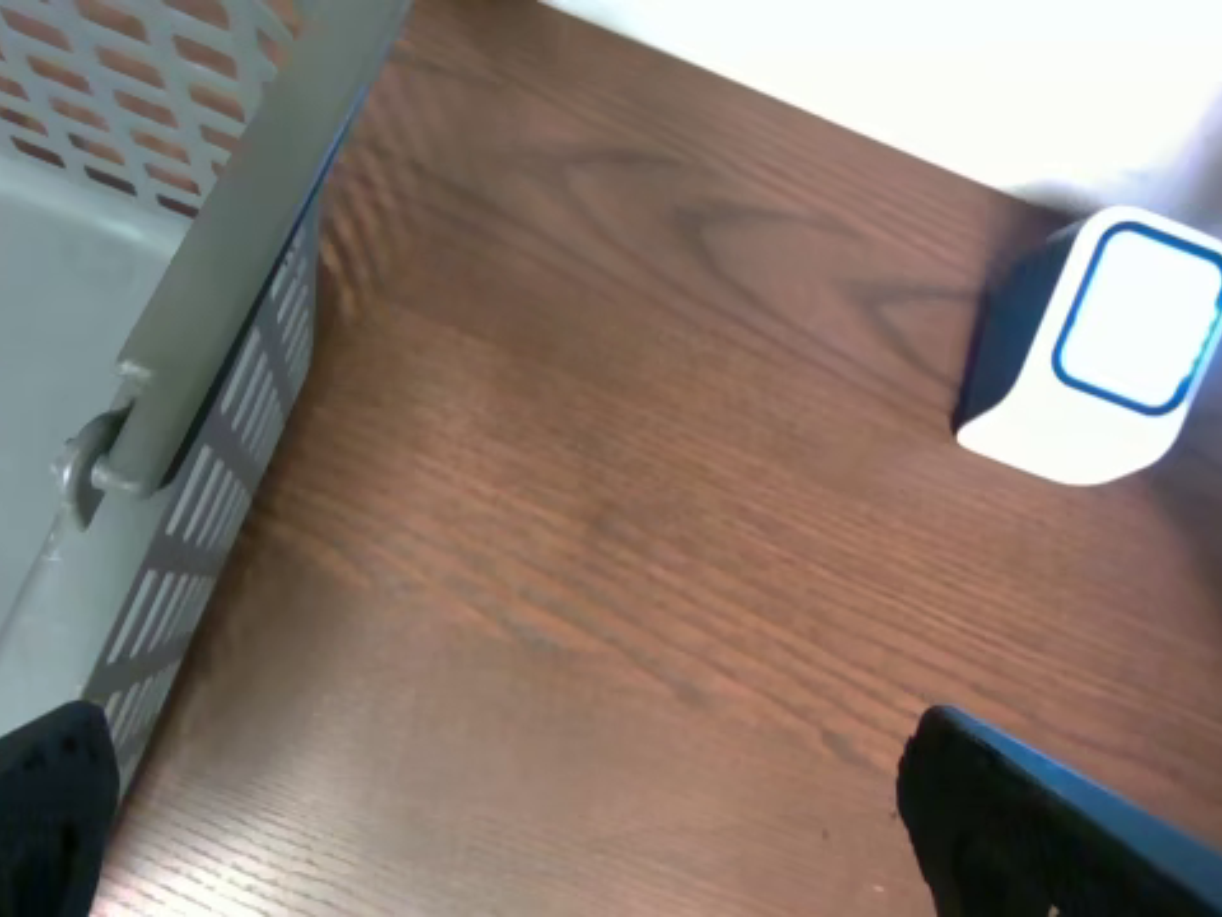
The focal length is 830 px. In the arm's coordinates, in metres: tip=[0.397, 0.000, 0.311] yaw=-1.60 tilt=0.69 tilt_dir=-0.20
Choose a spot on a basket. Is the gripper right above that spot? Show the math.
Basket: at (1, 179)
Going straight down, the gripper lands at: (405, 672)
Error right in the picture ≈ -0.211 m
Error up in the picture ≈ 0.234 m
Picture right, in the arm's axes = (cos(yaw), sin(yaw)) = (cos(-1.60), sin(-1.60)) = (-0.029, -1.000)
Picture up, in the arm's axes = (-sin(yaw), cos(yaw)) = (1.000, -0.029)
Move = error right × picture right + error up × picture up = -0.211 × (-0.029, -1.000) + 0.234 × (1.000, -0.029) = (0.240, 0.204) m
Goal = tip + move = (0.397, 0.000) + (0.240, 0.204) = (0.637, 0.204) m
Length of the move = √(0.240² + 0.204²) = 0.315 m
Lined up (within 0.02 m)? 0.315 ≥ 0.02, so no
